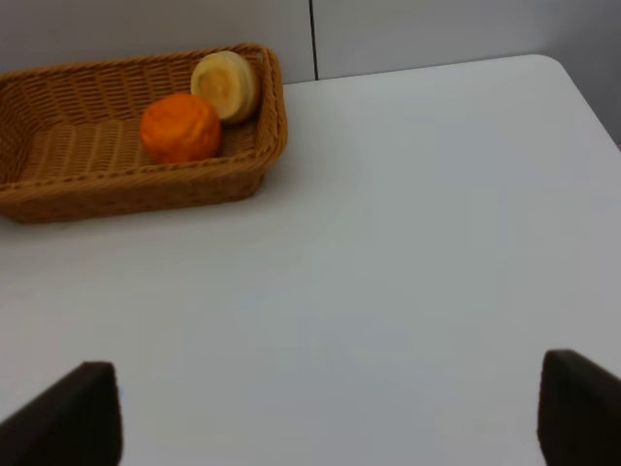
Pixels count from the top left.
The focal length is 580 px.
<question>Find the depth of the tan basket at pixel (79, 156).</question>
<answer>~59.6 cm.</answer>
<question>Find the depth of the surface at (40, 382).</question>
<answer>~42.7 cm.</answer>
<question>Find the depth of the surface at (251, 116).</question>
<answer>~61.4 cm.</answer>
